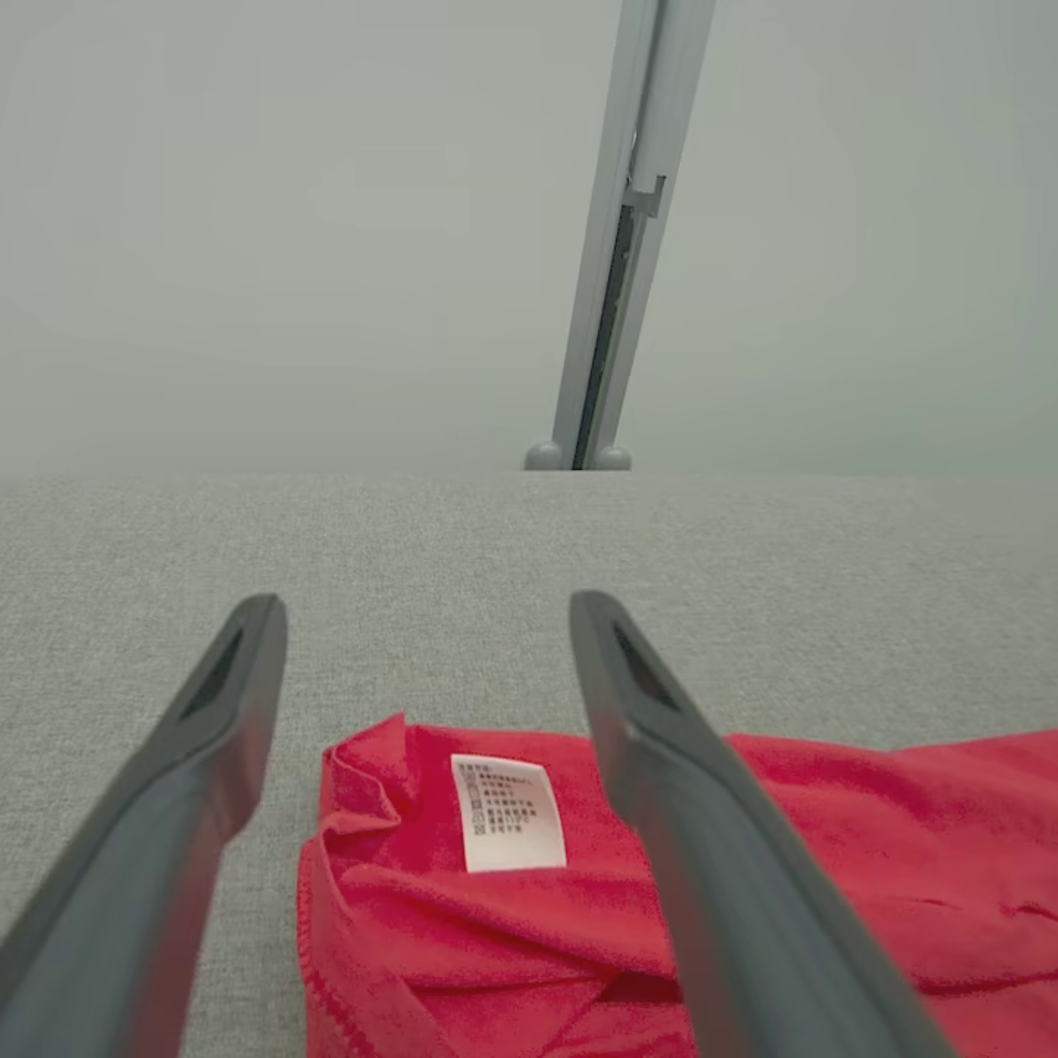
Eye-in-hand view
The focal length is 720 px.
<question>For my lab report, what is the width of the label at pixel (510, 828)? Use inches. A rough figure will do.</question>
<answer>~1in</answer>
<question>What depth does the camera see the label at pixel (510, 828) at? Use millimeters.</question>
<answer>~189mm</answer>
